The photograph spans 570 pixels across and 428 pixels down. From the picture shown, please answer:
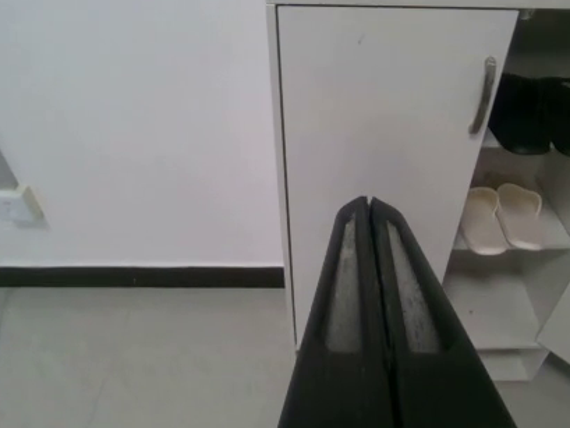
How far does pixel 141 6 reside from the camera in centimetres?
67.8

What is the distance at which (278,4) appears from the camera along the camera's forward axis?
412 millimetres

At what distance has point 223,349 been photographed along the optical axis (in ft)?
3.08

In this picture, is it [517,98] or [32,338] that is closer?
[517,98]

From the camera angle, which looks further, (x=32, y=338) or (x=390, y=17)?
(x=32, y=338)

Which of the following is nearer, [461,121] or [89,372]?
[461,121]

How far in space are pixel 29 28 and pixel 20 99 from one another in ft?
0.41

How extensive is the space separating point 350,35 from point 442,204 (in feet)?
0.79

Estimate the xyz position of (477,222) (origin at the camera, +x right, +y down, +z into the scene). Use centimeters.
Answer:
(30.9, 1.3, 70.7)

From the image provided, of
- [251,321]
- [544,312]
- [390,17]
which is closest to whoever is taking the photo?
[390,17]

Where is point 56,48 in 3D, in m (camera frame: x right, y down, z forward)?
(-0.339, -0.247, 0.725)

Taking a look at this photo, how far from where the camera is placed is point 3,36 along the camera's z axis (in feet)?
2.37

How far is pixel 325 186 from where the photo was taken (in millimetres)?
538

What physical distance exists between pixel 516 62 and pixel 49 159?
805 mm

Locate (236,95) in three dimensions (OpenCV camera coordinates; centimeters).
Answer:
(-7.7, -19.0, 75.2)

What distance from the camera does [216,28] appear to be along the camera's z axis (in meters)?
0.69

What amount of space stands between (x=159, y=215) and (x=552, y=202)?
28.69 inches

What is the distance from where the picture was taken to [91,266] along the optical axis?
102.3cm

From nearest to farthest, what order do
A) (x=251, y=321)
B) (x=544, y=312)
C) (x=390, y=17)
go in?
(x=390, y=17)
(x=544, y=312)
(x=251, y=321)

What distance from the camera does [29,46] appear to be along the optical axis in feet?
2.38

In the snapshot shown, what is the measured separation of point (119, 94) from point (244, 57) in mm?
215

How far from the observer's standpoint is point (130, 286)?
104.6cm

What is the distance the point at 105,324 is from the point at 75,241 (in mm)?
183
